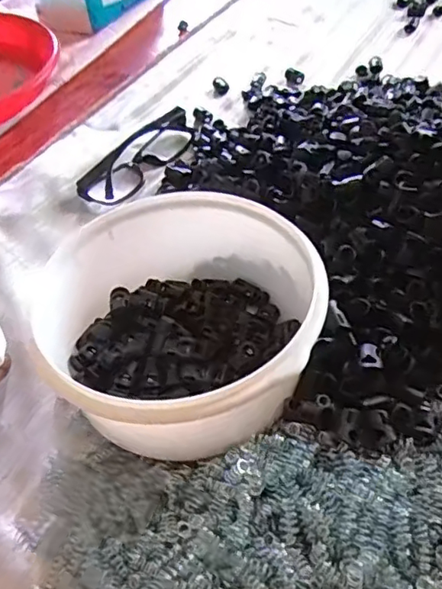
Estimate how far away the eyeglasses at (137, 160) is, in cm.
50.5
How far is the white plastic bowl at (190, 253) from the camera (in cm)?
34.1
